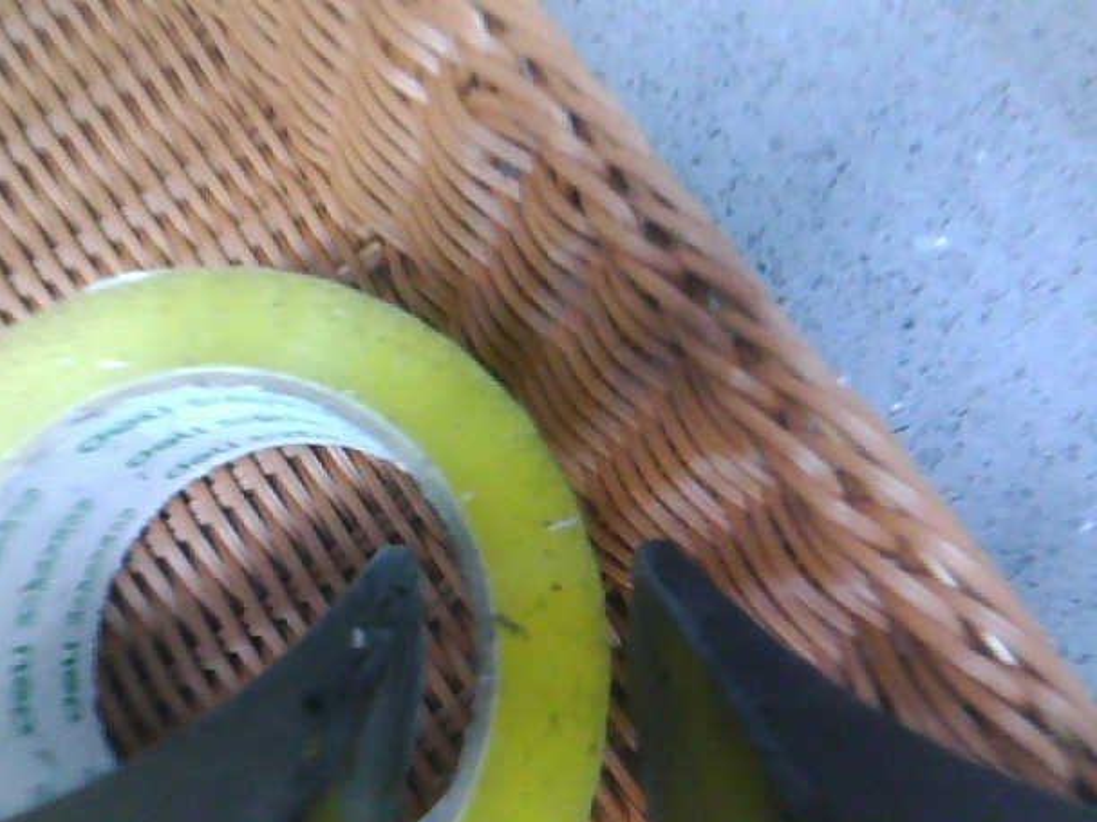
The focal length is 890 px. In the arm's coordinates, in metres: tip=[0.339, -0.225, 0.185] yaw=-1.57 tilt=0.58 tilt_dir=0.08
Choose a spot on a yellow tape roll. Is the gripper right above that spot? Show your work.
Yellow tape roll: pixel (143, 383)
Spot straight below the gripper: (517, 650)
Error right in the picture: about -0.054 m
Error up in the picture: about 0.034 m
Picture right, in the arm's axes = (cos(yaw), sin(yaw)) = (cos(-1.57), sin(-1.57)) = (0.001, -1.000)
Picture up, in the arm's axes = (-sin(yaw), cos(yaw)) = (1.000, 0.001)
Move = error right * picture right + error up * picture up = -0.054 * (0.001, -1.000) + 0.034 * (1.000, 0.001) = (0.034, 0.054) m
Goal = tip + move = (0.339, -0.225) + (0.034, 0.054) = (0.373, -0.171) m
Distance to move = sqrt(0.034^2 + 0.054^2) = 0.064 m
Lined up (within 0.02 m)? 0.064 >= 0.02, so no
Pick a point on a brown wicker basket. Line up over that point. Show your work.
Brown wicker basket: pixel (423, 152)
Spot straight below the gripper: (517, 650)
Error right in the picture: about -0.020 m
Error up in the picture: about 0.084 m
Picture right, in the arm's axes = (cos(yaw), sin(yaw)) = (cos(-1.57), sin(-1.57)) = (0.001, -1.000)
Picture up, in the arm's axes = (-sin(yaw), cos(yaw)) = (1.000, 0.001)
Move = error right * picture right + error up * picture up = -0.020 * (0.001, -1.000) + 0.084 * (1.000, 0.001) = (0.084, 0.020) m
Goal = tip + move = (0.339, -0.225) + (0.084, 0.020) = (0.423, -0.205) m
Distance to move = sqrt(0.084^2 + 0.020^2) = 0.086 m
Lined up already (within 0.02 m)? 0.086 >= 0.02, so no
